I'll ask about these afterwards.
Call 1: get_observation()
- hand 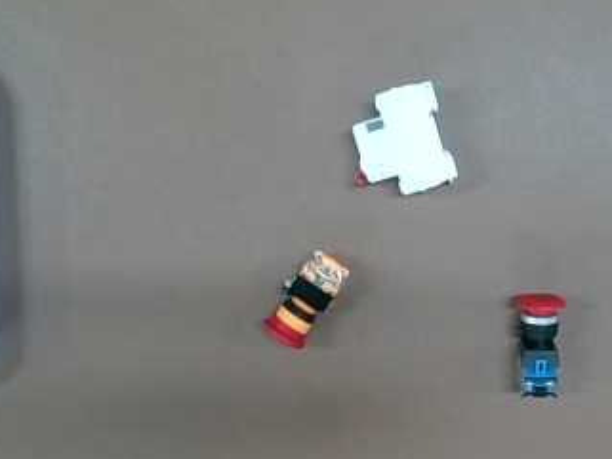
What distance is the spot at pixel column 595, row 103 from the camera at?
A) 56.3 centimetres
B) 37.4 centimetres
A)
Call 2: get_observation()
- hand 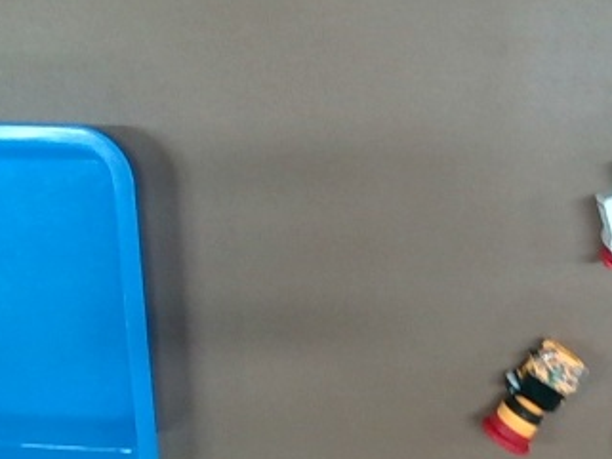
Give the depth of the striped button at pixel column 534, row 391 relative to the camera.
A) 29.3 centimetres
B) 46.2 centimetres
B)
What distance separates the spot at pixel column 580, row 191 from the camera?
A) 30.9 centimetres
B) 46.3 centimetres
B)
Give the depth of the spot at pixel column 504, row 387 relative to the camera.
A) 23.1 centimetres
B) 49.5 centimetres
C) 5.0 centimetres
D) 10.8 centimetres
B)
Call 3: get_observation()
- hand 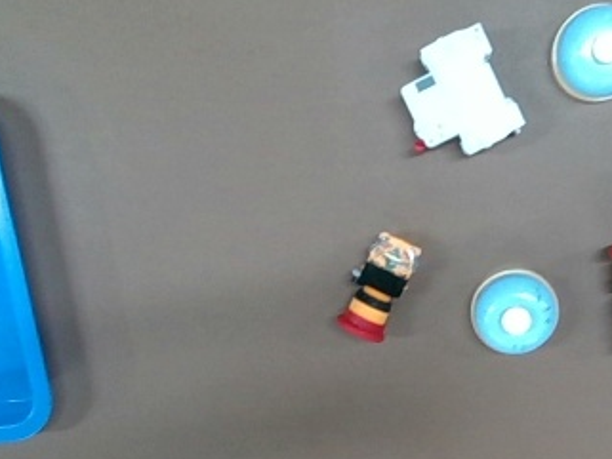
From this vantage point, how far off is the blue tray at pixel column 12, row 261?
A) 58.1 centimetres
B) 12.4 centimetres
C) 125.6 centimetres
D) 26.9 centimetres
A)
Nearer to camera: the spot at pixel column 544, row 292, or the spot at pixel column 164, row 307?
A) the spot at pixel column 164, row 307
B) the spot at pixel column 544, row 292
B)
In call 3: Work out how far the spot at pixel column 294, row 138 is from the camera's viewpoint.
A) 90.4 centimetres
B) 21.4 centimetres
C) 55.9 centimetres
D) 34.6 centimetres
C)
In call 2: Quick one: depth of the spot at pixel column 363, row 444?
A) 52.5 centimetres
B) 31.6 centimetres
A)
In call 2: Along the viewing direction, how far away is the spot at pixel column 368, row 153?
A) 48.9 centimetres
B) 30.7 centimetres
A)
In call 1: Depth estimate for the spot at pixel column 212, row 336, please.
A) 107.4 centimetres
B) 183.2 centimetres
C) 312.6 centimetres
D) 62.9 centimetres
D)
